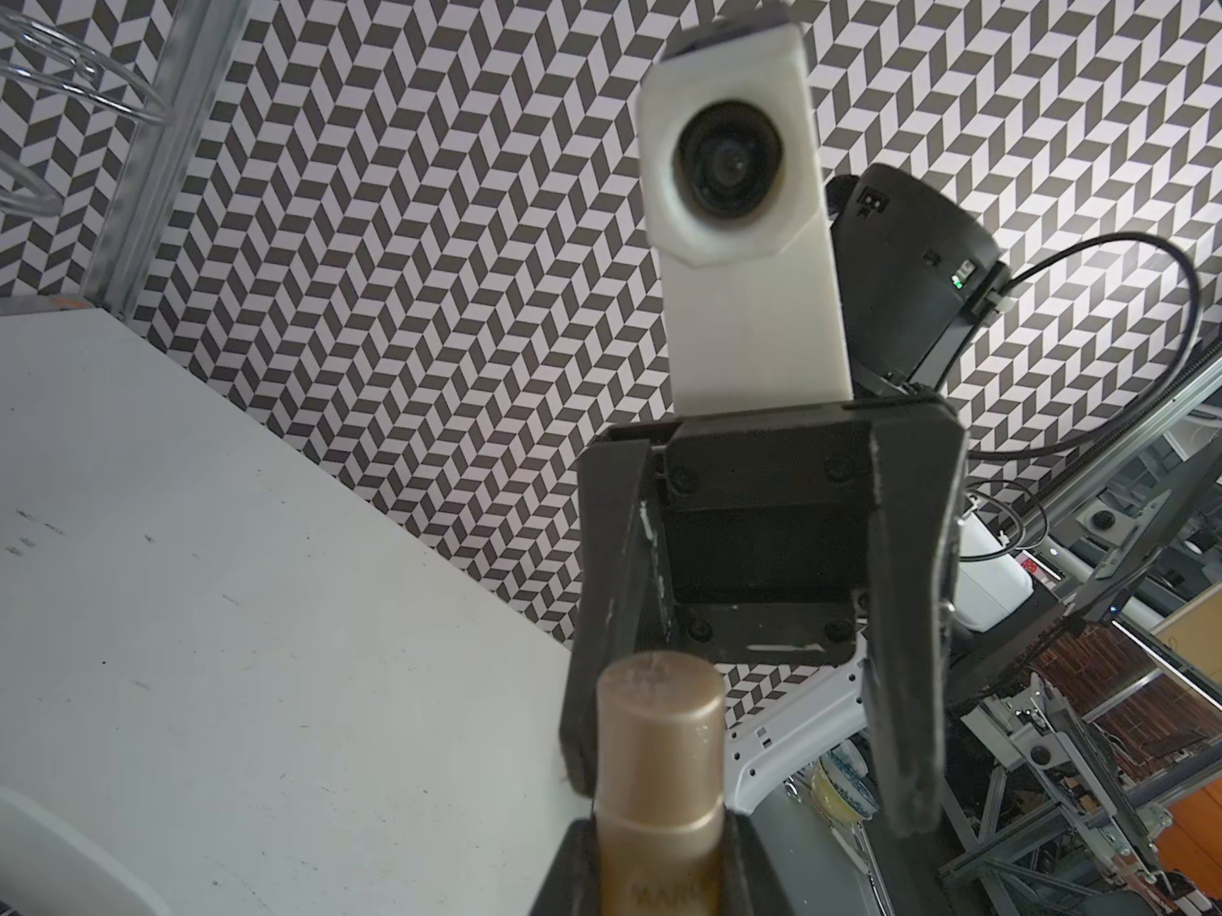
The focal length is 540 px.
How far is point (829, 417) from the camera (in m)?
0.136
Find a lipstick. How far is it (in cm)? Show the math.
Pixel: (658, 790)
Endpoints: (593, 810), (724, 811)
Size in the image = √((724 − 593)² + (811 − 810)²) = 131 px
Actual size ≈ 2.0 cm
Depth = focal length × actual size / size in the image = 540 × 2.0 / 131 = 8.2 cm
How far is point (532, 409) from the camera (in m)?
0.674
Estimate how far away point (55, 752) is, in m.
0.328
